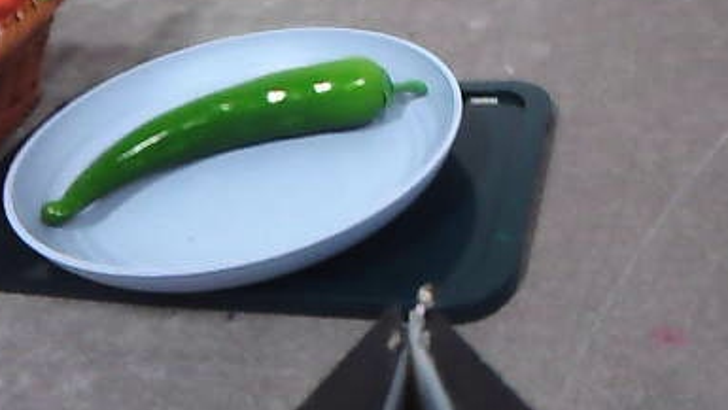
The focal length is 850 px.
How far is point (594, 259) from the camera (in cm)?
31.9
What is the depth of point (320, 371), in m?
0.293
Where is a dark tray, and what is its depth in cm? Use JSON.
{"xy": [460, 239], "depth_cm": 33.4}
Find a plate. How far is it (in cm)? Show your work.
Location: (254, 214)
Endpoints: (9, 218), (460, 105)
Size in pixels = sqrt((460 - 9)^2 + (218 - 105)^2) = 465 px
Actual size: about 18.9 cm
Depth = focal length * actual size / size in pixels = 850 * 18.9 / 465 = 34.5 cm
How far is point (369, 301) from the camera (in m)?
0.312
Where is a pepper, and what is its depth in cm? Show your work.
Location: (343, 93)
Endpoints: (76, 178), (389, 75)
Size in pixels = sqrt((389 - 76)^2 + (178 - 75)^2) = 330 px
Actual size: about 14.5 cm
Depth = focal length * actual size / size in pixels = 850 * 14.5 / 330 = 37.3 cm
